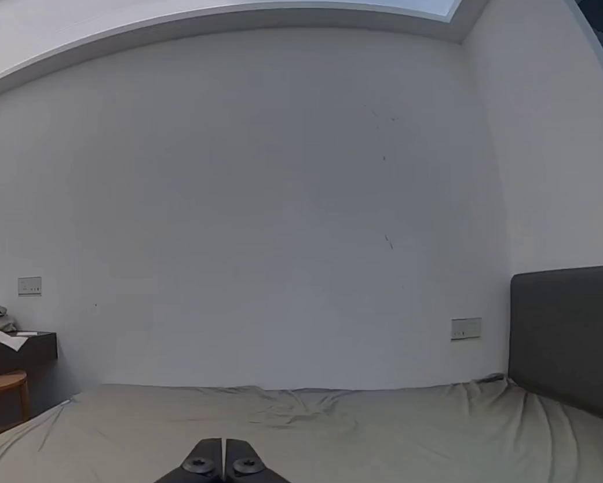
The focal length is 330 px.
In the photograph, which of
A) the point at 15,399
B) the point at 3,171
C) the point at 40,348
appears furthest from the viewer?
the point at 3,171

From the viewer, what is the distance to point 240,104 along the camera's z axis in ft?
4.97

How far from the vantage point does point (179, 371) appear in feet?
4.25

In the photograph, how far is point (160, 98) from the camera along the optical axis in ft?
4.90

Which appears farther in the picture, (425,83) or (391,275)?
(425,83)

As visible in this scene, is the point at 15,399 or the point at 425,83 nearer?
the point at 15,399

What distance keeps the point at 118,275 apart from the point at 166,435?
2.713 ft

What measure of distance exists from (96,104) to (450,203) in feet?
6.13

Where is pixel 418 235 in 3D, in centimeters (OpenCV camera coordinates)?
(53.6, -4.1, 147.6)

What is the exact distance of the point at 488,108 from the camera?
1590 mm

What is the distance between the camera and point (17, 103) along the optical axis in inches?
57.61

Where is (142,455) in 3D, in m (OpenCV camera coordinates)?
(-0.393, 0.550, 0.654)

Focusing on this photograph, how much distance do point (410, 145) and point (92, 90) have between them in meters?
1.70

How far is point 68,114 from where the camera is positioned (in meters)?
1.46

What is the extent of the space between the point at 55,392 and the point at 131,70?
5.911 ft

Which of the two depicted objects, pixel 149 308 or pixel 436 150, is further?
pixel 436 150

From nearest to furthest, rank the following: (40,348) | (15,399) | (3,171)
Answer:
(15,399) → (40,348) → (3,171)

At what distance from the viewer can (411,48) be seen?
5.461 ft

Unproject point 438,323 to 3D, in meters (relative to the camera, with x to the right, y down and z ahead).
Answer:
(0.636, 0.347, 1.417)

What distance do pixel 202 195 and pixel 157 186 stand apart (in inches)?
8.81

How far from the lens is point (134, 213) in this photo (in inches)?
54.74

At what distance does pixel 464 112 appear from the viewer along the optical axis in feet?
5.29

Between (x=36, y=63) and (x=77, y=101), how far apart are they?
18.46 inches
